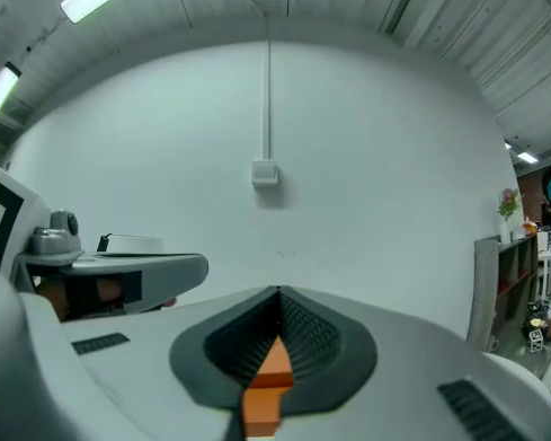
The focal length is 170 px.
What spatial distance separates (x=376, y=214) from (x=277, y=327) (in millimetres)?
592

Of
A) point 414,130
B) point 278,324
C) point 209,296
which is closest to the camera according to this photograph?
point 278,324

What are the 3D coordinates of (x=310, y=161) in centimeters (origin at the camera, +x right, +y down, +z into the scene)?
(12.7, -21.0, 58.1)

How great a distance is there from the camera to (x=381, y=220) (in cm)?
56.2

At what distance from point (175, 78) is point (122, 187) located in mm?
612

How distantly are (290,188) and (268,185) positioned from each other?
2.95 inches

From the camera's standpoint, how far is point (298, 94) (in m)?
0.607

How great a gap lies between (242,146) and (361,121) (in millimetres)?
506

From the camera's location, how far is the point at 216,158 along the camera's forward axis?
1.912 feet

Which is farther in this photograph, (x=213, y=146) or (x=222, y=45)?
(x=222, y=45)

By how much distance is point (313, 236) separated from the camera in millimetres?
559

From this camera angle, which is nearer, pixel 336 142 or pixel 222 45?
pixel 336 142

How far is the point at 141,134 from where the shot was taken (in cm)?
59.7

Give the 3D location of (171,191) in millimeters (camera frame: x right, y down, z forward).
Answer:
(-389, -102, 575)

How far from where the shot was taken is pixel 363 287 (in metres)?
0.543

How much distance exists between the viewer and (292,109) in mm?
599

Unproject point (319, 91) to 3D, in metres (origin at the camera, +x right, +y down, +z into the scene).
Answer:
(0.195, -0.559, 0.609)

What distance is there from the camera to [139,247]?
1.149 ft

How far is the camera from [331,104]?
0.603m

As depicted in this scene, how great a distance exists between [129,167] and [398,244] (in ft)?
3.739

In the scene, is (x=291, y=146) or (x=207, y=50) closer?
(x=291, y=146)

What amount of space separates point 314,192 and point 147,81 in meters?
1.087

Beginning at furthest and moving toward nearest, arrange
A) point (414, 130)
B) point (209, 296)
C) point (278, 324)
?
1. point (414, 130)
2. point (209, 296)
3. point (278, 324)
